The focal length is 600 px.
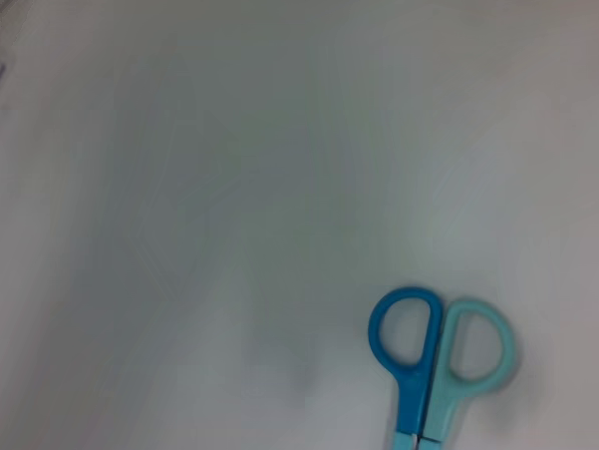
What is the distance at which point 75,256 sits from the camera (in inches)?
10.96

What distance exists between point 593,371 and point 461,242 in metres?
0.06

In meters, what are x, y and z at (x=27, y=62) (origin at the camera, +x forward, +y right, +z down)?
(0.281, -0.124, -0.074)

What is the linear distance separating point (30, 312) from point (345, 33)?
0.19 m

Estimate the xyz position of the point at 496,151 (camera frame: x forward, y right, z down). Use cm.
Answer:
(22.5, 7.4, -2.8)

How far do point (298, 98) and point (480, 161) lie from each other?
77mm

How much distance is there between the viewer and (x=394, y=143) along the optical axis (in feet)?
0.78

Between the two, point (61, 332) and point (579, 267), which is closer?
point (579, 267)

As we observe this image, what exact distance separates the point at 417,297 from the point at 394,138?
6.3 cm

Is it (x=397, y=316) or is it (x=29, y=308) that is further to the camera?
(x=29, y=308)

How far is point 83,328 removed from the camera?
277mm

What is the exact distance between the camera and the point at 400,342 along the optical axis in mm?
236

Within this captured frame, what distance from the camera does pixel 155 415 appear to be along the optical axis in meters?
0.27

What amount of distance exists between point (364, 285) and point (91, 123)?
0.14 meters

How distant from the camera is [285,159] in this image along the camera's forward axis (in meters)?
0.25

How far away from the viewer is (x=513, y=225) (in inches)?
8.80

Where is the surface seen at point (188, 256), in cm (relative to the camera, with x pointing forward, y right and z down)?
(26.2, -4.8, 1.4)

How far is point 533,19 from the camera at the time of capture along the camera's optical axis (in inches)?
8.66

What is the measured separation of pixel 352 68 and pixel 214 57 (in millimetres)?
60

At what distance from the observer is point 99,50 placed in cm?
27.0
